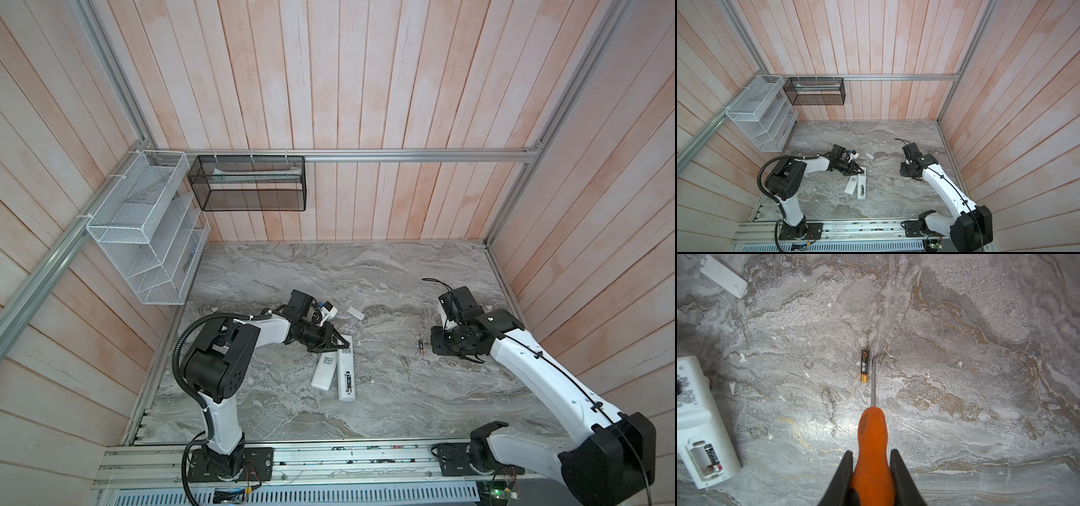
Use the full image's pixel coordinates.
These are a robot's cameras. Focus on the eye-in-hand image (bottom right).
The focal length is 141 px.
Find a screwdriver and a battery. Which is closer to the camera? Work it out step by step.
Screwdriver: at (873, 428), depth: about 9.4 cm
Battery: at (864, 366), depth: about 19.7 cm
Comparison: 9.4 < 19.7
Closer: screwdriver
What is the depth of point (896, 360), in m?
0.201
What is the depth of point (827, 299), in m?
0.197
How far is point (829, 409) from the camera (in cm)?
21.6
